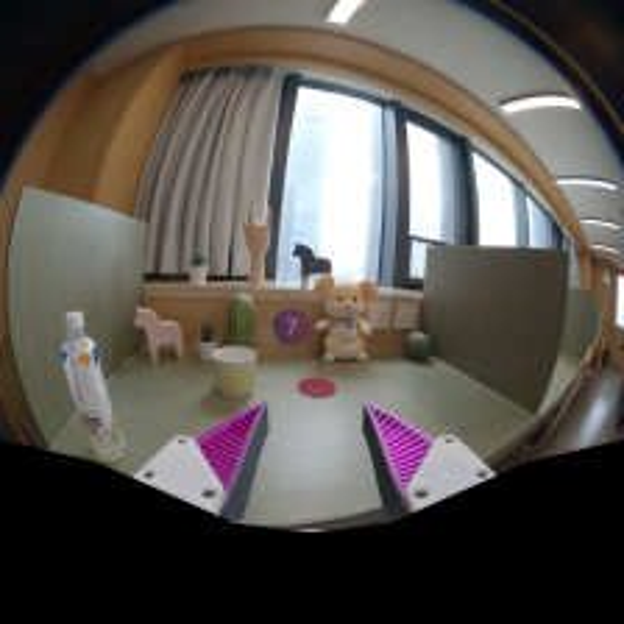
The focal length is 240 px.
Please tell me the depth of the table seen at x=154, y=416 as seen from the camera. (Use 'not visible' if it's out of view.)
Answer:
34.8cm
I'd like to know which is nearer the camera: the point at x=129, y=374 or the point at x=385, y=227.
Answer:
the point at x=129, y=374
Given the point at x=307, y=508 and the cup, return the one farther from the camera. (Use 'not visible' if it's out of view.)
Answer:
the cup
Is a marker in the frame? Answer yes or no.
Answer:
no
